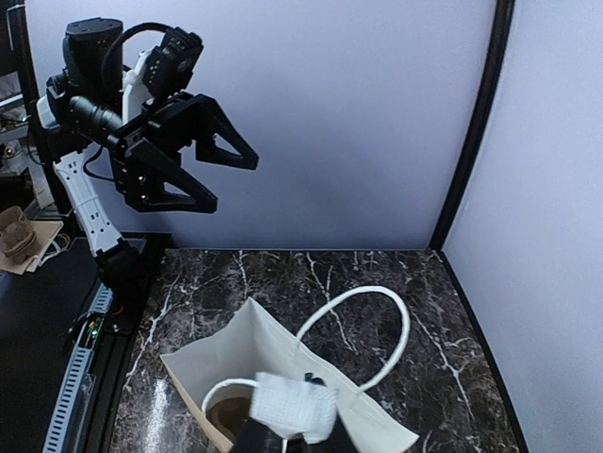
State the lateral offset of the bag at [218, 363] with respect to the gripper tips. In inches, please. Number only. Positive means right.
-3.1

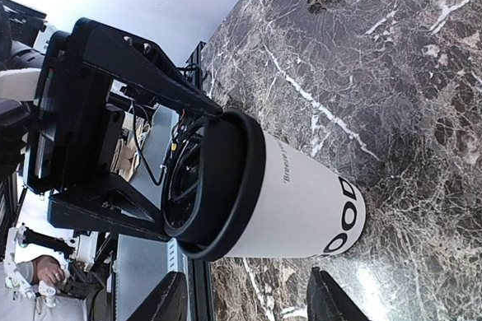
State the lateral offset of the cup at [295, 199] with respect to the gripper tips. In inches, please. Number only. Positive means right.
+0.9

